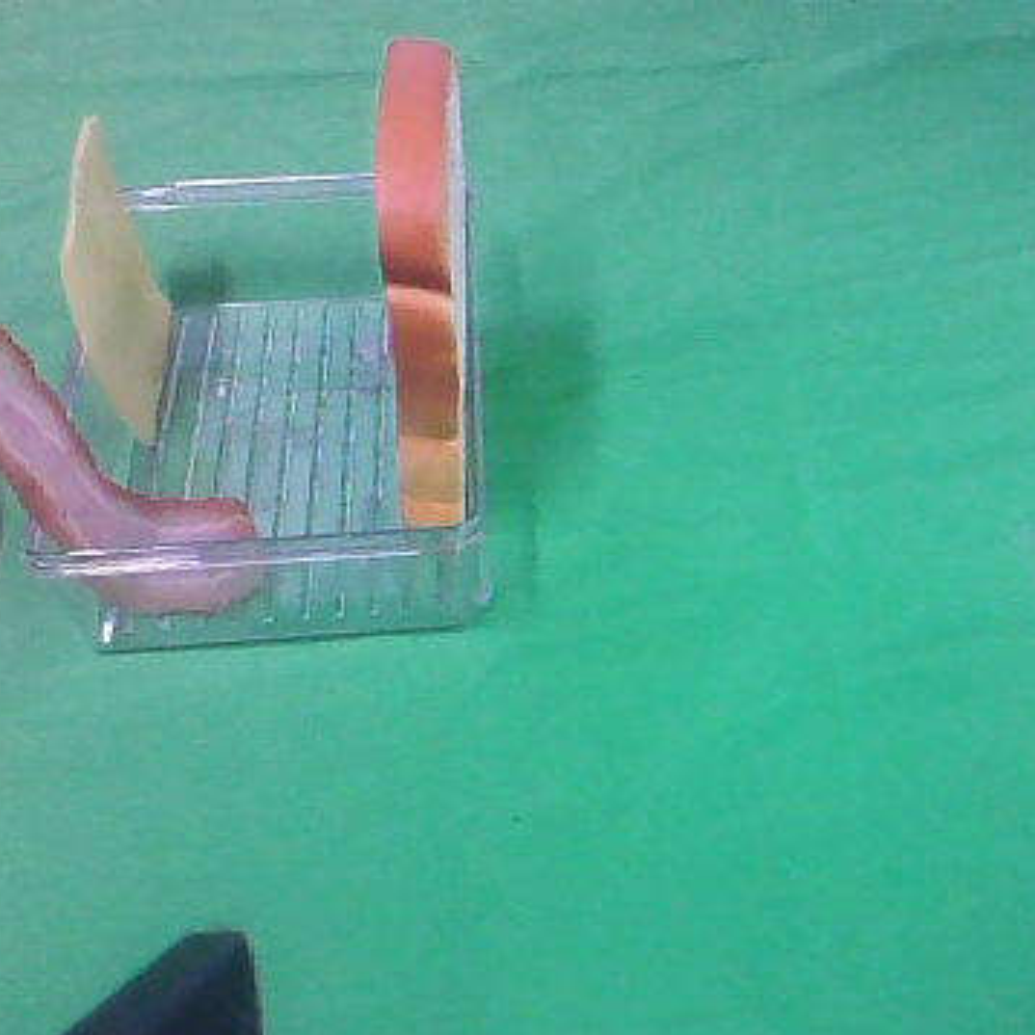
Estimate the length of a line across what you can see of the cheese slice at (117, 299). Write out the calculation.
Actual span ≈ 9.5 cm
Endpoints: (73, 155), (158, 429)
Span in pixels = sqrt((158 - 73)^2 + (429 - 155)^2) = 287 px
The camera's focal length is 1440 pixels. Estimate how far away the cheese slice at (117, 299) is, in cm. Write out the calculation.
Distance = focal length * actual span / span in pixels = 1440 * 9.5 / 287 = 47.7 cm
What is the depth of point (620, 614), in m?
0.467
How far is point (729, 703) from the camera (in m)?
0.444
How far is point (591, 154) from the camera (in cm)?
63.5
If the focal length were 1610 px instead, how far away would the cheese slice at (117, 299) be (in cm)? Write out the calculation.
Distance = focal length * actual span / span in pixels = 1610 * 9.5 / 287 = 53.3 cm
